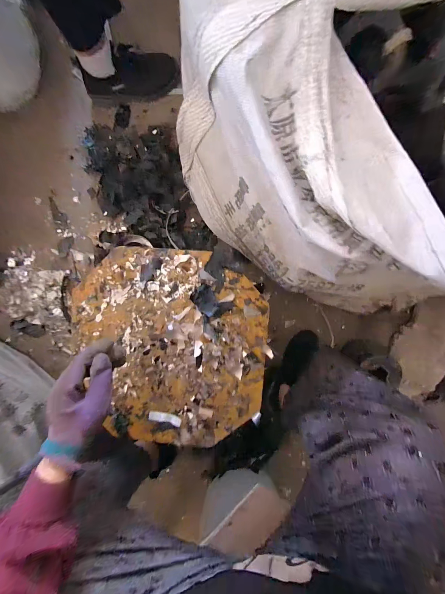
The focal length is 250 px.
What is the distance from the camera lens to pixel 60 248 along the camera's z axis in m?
0.742

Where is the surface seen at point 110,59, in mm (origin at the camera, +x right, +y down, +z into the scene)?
(-265, -560, 595)

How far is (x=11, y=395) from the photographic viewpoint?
65.6 cm

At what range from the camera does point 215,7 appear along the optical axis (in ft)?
1.055

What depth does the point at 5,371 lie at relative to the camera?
0.701m

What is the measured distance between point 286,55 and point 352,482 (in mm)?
543

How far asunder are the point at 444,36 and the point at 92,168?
29.74 inches

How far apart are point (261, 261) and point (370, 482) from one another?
15.06 inches

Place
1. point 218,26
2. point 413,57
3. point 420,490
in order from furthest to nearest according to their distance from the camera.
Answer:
1. point 413,57
2. point 218,26
3. point 420,490

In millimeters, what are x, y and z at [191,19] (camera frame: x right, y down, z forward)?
(-44, -388, 353)

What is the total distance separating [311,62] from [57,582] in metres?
0.667

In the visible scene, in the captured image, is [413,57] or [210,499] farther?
[210,499]

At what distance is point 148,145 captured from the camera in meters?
0.676

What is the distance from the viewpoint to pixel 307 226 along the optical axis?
0.350m

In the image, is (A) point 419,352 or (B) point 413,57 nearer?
(B) point 413,57

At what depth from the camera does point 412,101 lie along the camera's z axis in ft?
1.385

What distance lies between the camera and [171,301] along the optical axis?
1.498 feet

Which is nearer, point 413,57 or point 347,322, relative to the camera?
point 413,57

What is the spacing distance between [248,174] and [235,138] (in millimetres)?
56

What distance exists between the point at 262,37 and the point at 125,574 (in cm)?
73.0

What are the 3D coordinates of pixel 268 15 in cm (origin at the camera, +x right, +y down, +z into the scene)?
(5.4, -32.9, 29.5)

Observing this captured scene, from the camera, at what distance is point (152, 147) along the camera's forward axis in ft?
2.215

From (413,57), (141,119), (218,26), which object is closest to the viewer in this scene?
(218,26)
